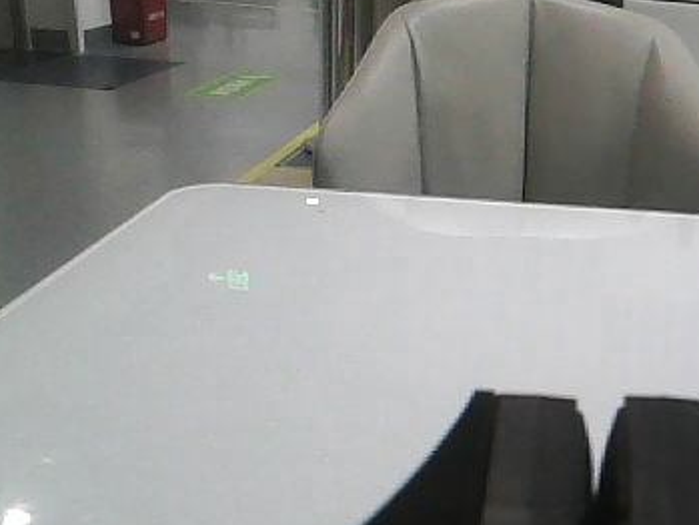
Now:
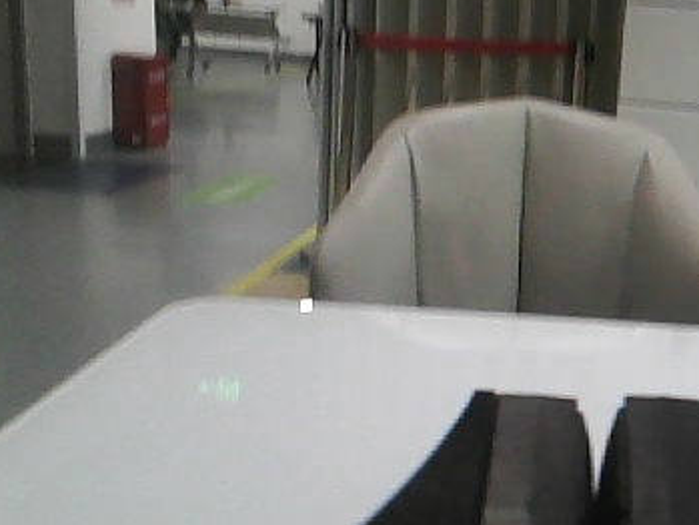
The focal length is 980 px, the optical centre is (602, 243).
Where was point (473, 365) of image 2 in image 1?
[479, 253]
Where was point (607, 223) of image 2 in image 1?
[614, 113]
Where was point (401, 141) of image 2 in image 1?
[402, 28]
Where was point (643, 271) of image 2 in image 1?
[650, 162]
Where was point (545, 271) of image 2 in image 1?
[551, 161]
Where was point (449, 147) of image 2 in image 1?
[452, 34]
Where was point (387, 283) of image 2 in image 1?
[391, 172]
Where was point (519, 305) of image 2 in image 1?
[525, 194]
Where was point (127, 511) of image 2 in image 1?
[137, 384]
